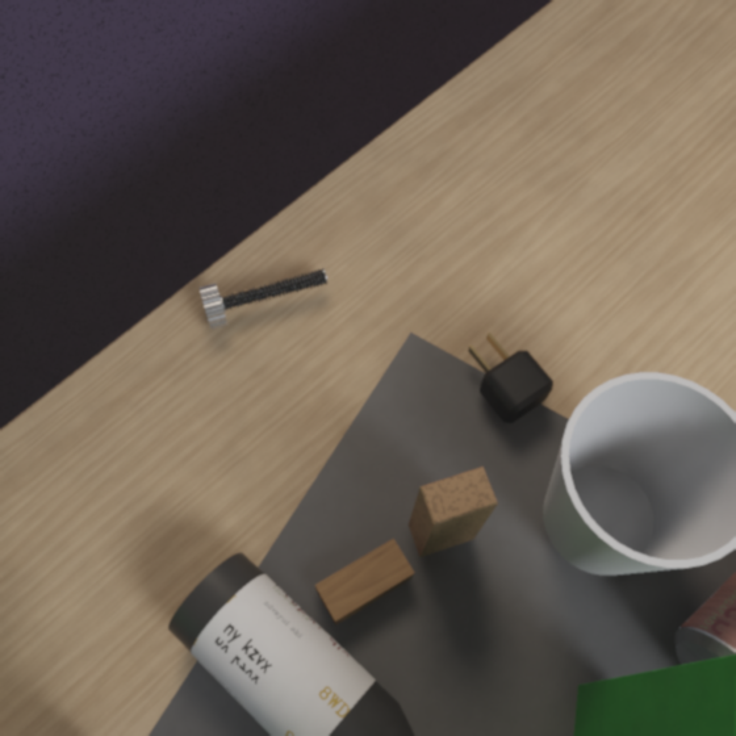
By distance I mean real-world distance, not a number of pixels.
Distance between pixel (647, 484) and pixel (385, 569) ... 5.6 in
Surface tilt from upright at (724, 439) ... 8 deg
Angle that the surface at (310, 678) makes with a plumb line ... 79 deg
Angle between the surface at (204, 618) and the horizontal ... 22 deg
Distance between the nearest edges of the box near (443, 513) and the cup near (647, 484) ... 1.1 in
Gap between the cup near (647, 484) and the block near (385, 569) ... 2.8 in
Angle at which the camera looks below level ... 67 deg
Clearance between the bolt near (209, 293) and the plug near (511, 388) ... 3.4 in
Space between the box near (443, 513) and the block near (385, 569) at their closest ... 0.3 in
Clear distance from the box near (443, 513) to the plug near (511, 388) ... 2.0 in
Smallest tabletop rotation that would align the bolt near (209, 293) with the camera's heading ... 68 deg
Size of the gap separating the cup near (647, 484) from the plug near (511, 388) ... 1.3 in
